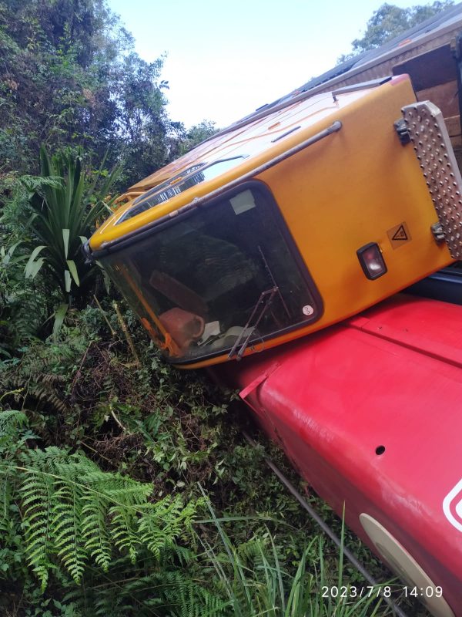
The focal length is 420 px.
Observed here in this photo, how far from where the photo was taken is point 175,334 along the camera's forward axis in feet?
7.95

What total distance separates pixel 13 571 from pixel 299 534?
1.37m

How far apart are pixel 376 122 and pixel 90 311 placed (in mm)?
2367

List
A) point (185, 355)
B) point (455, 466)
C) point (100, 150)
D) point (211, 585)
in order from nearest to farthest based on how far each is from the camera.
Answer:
1. point (455, 466)
2. point (211, 585)
3. point (185, 355)
4. point (100, 150)

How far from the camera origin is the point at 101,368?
111 inches

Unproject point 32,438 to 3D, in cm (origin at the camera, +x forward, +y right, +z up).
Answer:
(220, -103, -67)

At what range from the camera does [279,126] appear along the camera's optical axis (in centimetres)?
264

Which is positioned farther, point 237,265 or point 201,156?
point 201,156

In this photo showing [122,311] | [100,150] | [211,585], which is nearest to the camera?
[211,585]

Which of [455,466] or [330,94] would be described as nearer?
[455,466]

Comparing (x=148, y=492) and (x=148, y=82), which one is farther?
(x=148, y=82)

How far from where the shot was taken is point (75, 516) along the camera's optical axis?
166cm

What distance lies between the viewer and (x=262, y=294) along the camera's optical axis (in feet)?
7.04

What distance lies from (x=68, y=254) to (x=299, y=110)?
7.23 feet

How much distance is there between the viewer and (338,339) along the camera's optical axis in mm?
2154

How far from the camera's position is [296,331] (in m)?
2.17

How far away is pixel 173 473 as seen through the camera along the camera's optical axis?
2.44m

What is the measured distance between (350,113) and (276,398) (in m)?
1.38

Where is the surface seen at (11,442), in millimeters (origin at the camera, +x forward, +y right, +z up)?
(1970, -1022, -621)

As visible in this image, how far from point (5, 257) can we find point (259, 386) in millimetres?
2501

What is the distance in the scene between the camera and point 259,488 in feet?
8.13

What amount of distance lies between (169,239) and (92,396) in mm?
1224

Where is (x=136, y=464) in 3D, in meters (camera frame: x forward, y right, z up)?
(2.41, -0.54, -0.89)
